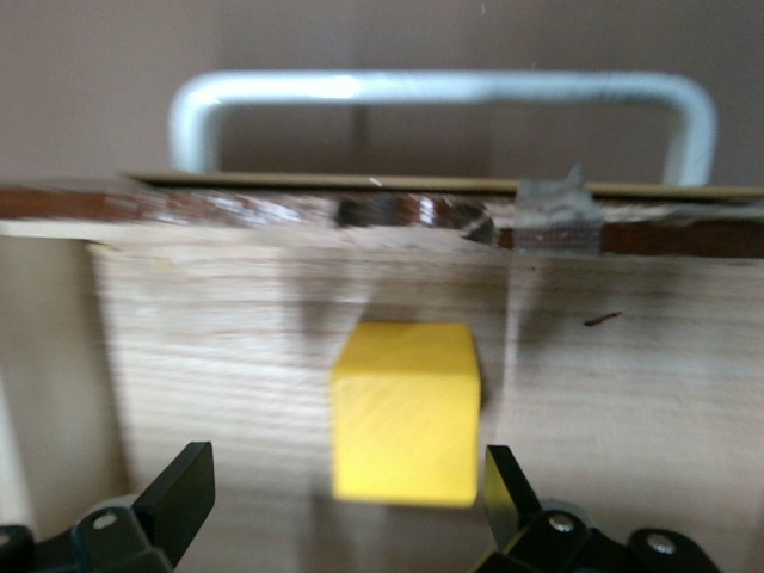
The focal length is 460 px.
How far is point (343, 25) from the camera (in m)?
0.269
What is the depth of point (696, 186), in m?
0.135
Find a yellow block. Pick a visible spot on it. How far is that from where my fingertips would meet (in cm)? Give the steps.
Where the fingertips would meet: at (354, 456), depth ≈ 16.4 cm
Yellow block: at (404, 379), depth ≈ 15.0 cm
Forward = object depth - fingertip depth = 15.0 - 16.4 = -1.4 cm
Right of the fingertips ≈ 1.7 cm
Down from the fingertips ≈ -3.0 cm
Distance = sqrt(forward^2 + right^2 + down^2) = sqrt((-1.4)^2 + 1.7^2 + (-3.0)^2) = 3.7 cm
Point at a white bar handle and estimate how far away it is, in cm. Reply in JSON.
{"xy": [208, 96], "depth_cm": 14.9}
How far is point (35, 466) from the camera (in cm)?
18.9
